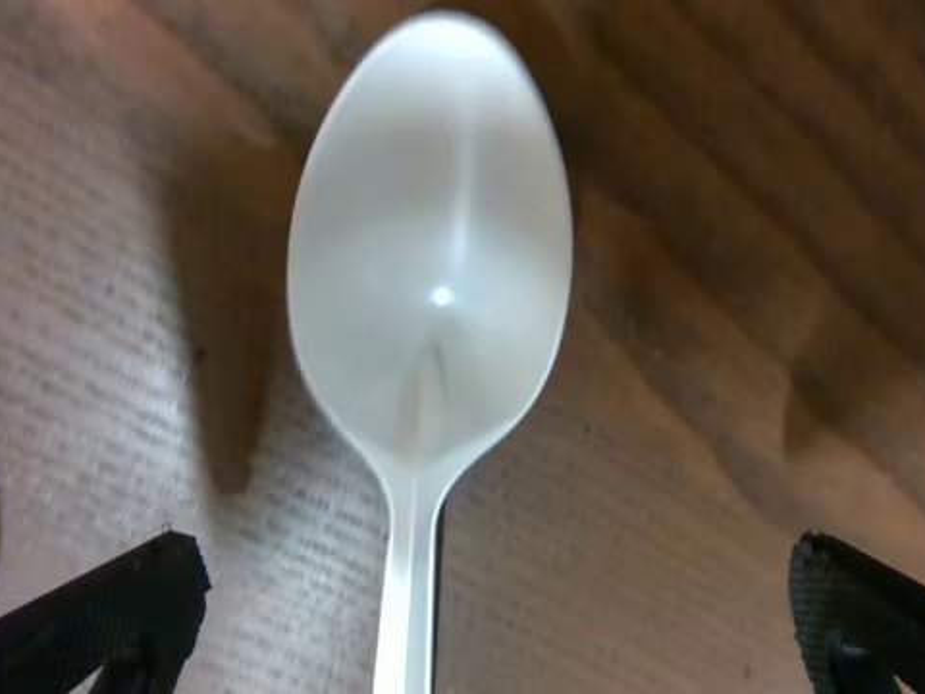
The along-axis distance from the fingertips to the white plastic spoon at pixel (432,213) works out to 0.5 inches.
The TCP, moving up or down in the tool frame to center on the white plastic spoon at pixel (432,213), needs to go 2.0 inches up.
